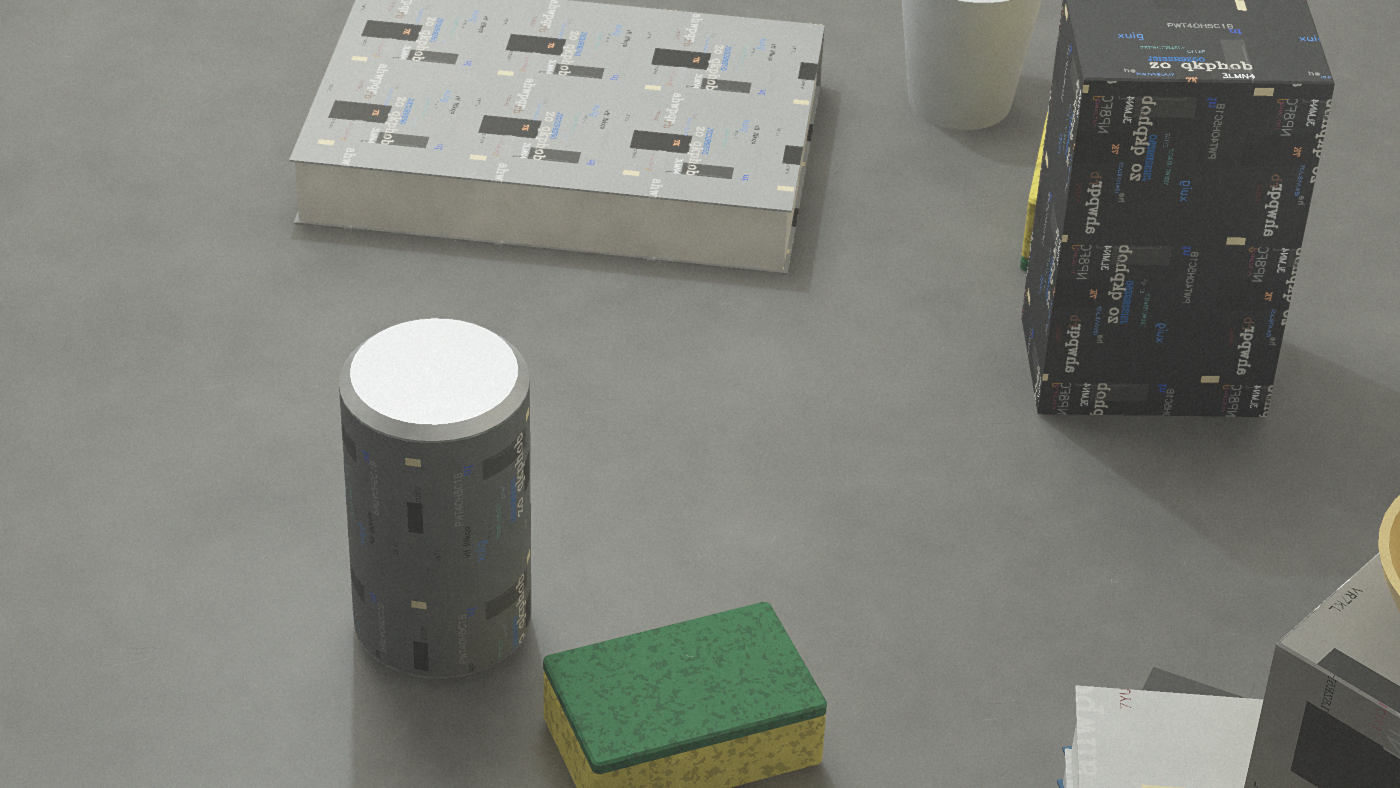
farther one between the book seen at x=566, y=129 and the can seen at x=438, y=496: the book
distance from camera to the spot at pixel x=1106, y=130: 109.7 cm
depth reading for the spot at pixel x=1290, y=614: 110.1 cm
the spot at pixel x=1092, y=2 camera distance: 112.3 cm
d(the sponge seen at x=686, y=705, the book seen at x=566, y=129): 35.1 cm
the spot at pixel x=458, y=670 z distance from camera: 105.3 cm
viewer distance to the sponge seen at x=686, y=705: 101.0 cm
